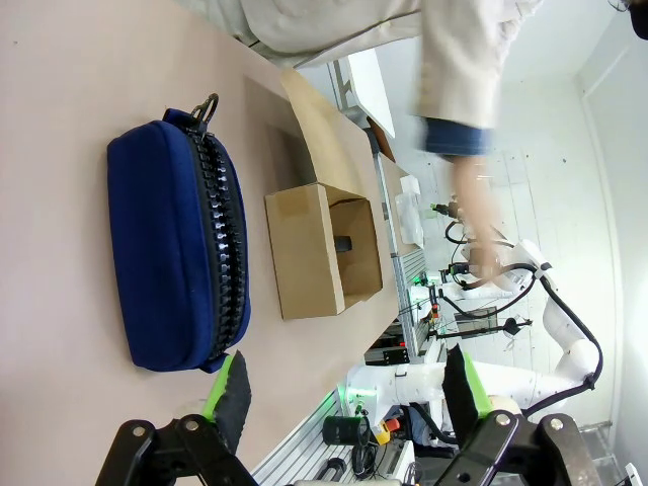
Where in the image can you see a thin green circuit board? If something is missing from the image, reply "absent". absent
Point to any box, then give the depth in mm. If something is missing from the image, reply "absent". (304,265), 500 mm
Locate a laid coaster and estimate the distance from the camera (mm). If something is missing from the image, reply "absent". absent
